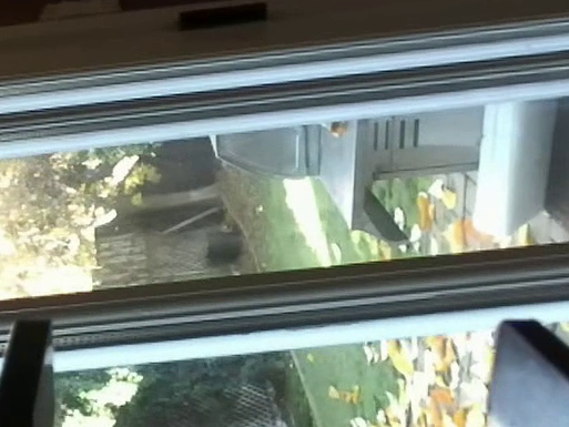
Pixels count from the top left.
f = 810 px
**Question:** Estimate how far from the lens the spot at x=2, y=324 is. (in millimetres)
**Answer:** around 406 millimetres

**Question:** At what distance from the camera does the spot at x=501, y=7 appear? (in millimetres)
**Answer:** around 1017 millimetres

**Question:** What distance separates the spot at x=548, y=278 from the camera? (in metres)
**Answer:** around 0.460 metres

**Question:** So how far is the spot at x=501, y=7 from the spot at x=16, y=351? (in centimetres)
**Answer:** around 96.3 centimetres

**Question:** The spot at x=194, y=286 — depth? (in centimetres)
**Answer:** around 42.9 centimetres

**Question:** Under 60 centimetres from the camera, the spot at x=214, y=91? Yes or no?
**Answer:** no

